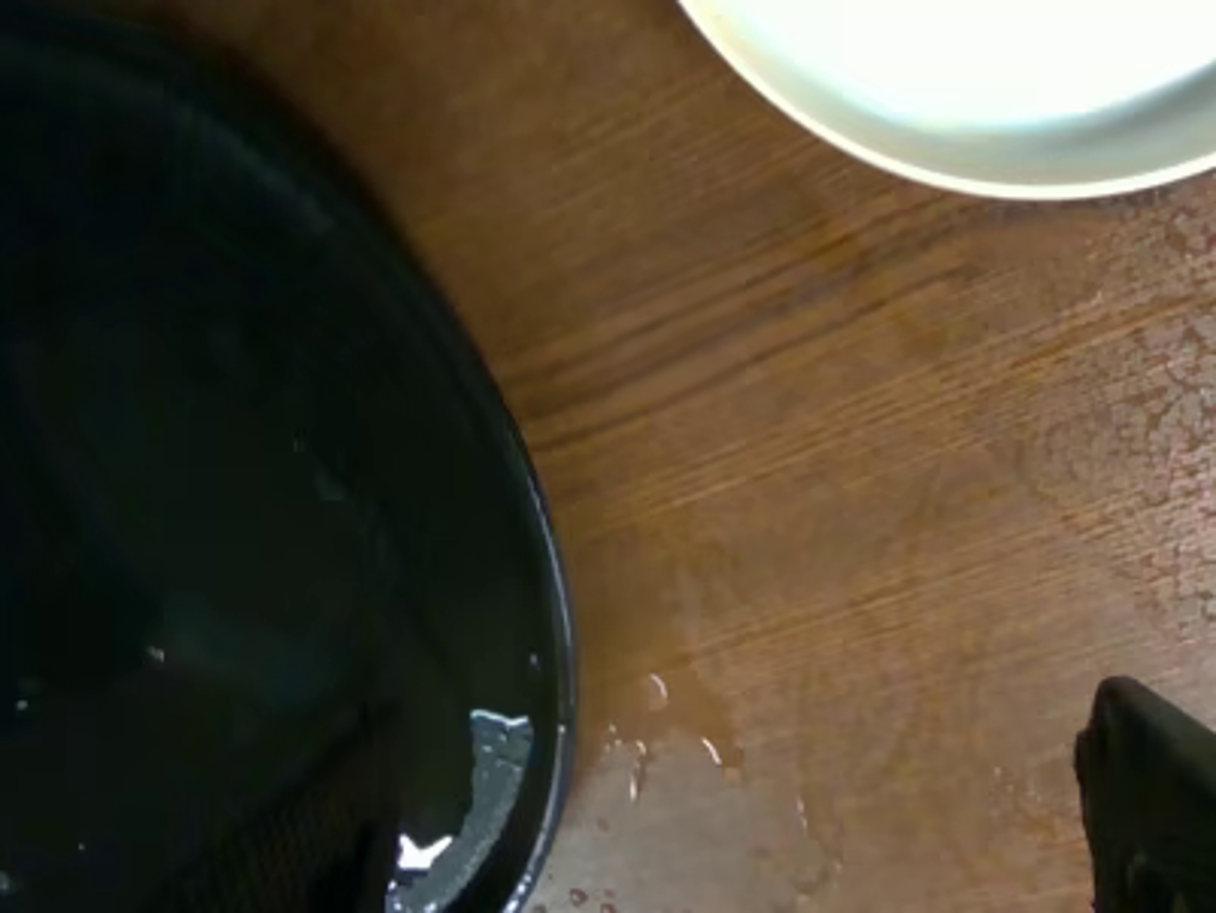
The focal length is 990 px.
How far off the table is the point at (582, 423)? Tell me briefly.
Its height is 0.0 inches.
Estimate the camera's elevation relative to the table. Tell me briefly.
The camera is at 9.7 inches.
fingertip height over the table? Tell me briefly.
I'd estimate 6.5 inches.
